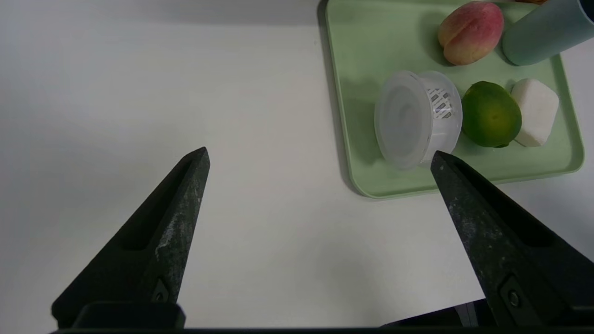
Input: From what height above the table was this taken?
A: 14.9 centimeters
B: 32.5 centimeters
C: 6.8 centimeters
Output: B
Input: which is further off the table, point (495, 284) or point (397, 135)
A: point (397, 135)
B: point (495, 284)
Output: B
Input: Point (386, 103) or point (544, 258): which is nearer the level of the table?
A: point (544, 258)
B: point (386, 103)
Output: B
